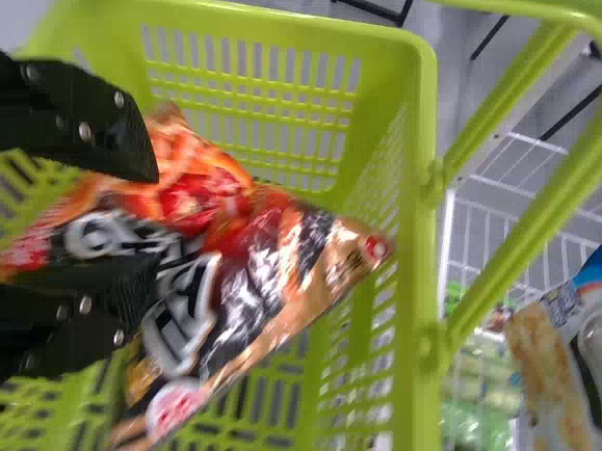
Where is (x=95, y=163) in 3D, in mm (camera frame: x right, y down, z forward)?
(-72, -22, 142)

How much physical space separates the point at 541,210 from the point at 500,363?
1.862 ft

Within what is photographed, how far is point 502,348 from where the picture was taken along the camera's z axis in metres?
0.600

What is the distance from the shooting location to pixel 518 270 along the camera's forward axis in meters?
0.131

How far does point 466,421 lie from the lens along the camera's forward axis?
1.926 ft

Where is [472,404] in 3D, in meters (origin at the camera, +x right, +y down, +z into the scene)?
(0.249, 0.261, 0.597)

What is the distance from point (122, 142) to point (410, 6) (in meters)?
1.967

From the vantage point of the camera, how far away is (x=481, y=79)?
5.712 feet

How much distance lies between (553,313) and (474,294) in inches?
11.28

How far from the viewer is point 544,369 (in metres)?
0.367

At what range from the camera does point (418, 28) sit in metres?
1.849

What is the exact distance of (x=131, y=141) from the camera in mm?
149

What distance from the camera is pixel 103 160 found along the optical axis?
0.465ft

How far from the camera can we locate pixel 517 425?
1.946 ft

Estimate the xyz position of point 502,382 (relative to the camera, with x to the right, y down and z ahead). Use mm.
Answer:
(294, 231, 600)
